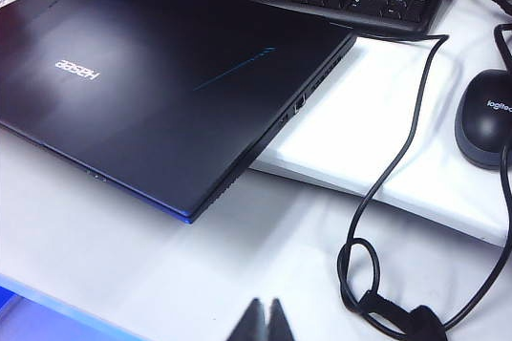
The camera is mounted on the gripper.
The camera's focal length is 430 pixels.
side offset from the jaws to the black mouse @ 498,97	right 5 inches
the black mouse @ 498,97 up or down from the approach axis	down
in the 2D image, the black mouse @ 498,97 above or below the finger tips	above
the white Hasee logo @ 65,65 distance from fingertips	14 inches
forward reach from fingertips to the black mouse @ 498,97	8 inches
